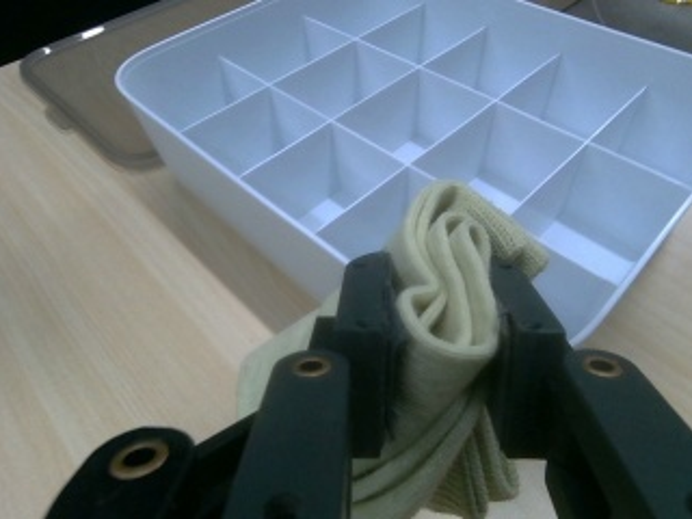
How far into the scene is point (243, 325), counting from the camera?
26.7 centimeters

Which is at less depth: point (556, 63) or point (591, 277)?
point (591, 277)

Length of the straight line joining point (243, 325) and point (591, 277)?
18.0 centimeters

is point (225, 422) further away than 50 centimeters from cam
no

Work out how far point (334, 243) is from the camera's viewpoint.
24.1 centimeters

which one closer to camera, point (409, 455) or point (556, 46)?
point (409, 455)

